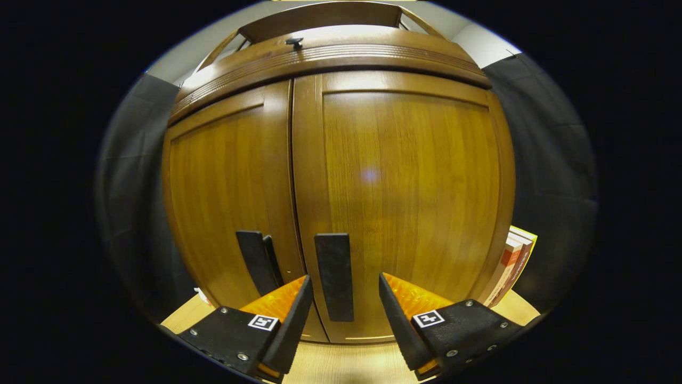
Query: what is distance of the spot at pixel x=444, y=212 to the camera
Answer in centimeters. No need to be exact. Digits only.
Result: 16
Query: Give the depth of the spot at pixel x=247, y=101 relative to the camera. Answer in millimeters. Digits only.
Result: 152
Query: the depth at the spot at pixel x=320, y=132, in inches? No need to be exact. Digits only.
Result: 6
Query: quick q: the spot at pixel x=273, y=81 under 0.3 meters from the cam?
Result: Yes
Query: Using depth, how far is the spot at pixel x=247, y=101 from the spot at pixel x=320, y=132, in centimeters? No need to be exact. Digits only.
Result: 11
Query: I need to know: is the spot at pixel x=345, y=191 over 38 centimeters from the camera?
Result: No
